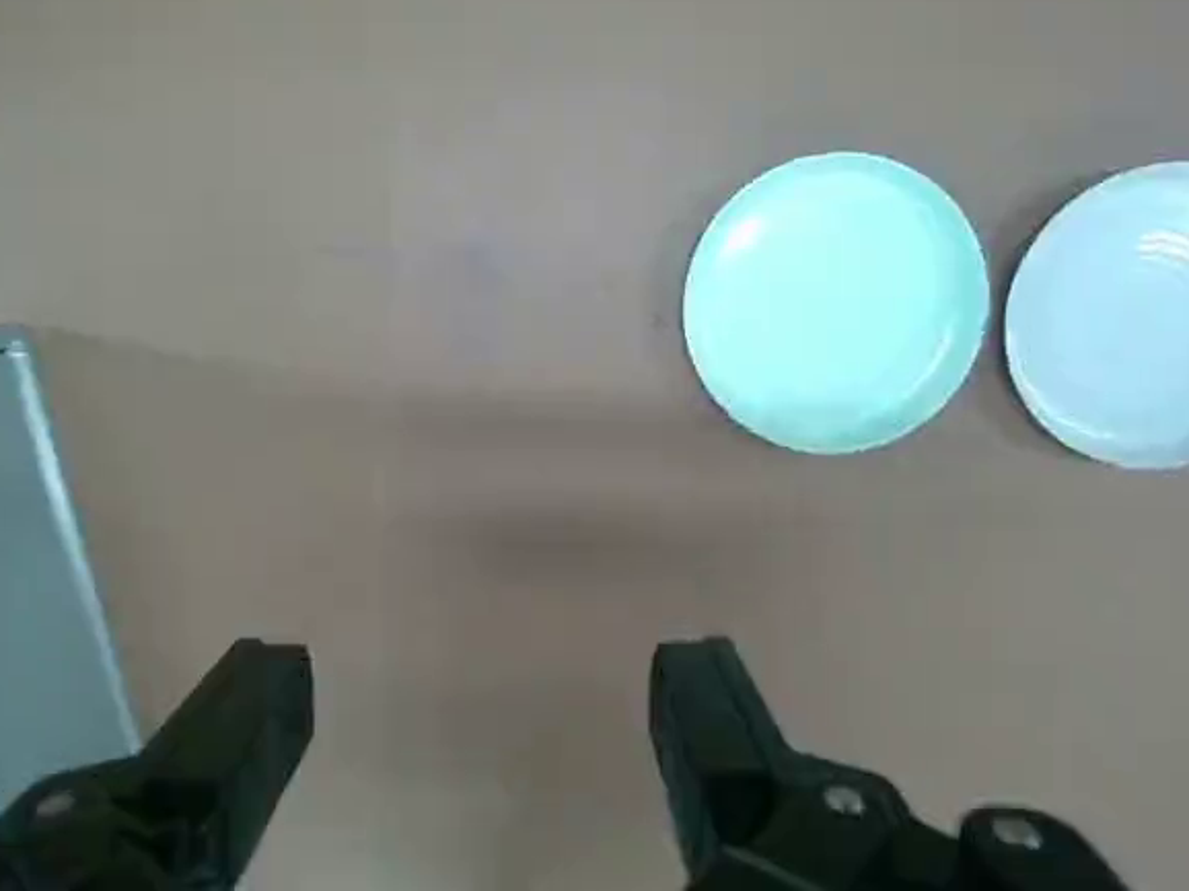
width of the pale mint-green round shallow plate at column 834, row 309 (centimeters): 19
